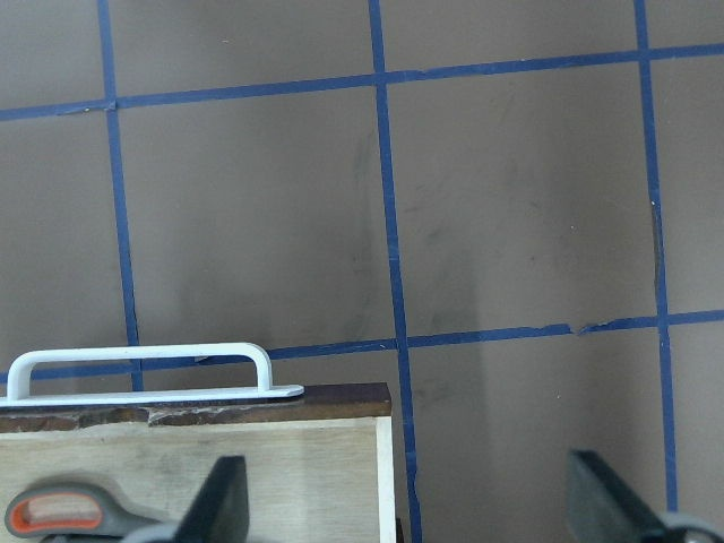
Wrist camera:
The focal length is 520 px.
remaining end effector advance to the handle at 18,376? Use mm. 249 millimetres
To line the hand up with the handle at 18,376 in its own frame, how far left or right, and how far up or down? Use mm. 286 millimetres to the left, 47 millimetres down
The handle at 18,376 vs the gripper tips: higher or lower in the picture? higher
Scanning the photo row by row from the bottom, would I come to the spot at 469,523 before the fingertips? yes
